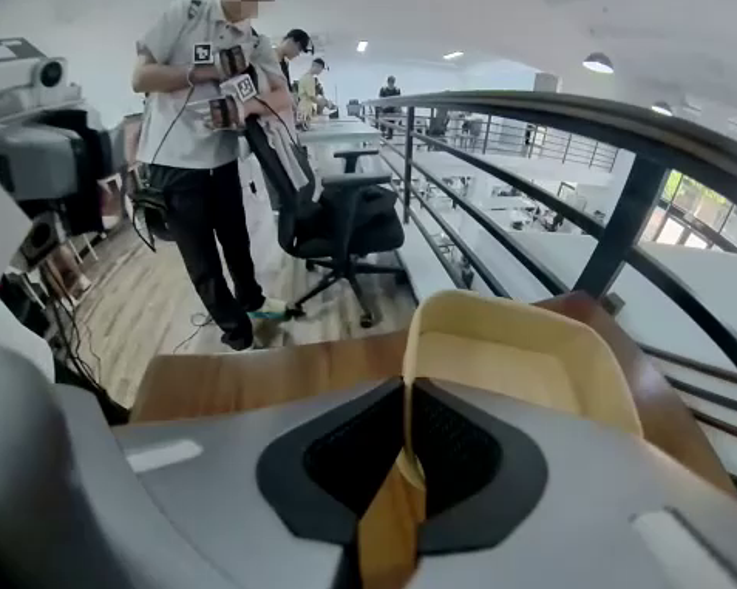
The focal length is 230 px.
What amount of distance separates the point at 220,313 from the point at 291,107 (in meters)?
0.901

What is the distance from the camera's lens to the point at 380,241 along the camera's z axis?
1.000 m

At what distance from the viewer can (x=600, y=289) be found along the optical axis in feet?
1.048

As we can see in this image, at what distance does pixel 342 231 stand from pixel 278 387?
30.17 inches

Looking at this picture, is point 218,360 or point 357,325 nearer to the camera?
point 218,360

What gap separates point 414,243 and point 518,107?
1.145m

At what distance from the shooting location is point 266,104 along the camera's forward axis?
25.47 inches

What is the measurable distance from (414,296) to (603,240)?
99.7 centimetres

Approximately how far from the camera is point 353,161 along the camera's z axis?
1159mm

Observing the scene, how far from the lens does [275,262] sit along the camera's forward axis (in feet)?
5.596

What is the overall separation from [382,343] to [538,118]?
57.2cm

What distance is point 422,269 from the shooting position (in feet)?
4.360

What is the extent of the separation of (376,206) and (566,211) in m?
0.783

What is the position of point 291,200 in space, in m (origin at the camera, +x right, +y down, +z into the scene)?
(-0.302, -0.349, 0.846)

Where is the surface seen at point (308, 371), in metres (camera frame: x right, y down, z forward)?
(-0.061, 0.077, 0.236)

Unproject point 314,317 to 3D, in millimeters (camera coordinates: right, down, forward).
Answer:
(-298, 129, 1308)

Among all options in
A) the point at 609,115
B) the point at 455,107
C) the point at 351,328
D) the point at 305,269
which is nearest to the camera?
the point at 609,115

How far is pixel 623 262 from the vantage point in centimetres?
26.6

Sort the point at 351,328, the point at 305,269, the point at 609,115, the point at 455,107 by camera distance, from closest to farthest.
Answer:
the point at 609,115, the point at 455,107, the point at 351,328, the point at 305,269

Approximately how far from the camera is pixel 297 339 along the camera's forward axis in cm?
122.0

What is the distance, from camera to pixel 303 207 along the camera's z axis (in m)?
0.906

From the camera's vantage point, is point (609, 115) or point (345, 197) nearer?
point (609, 115)
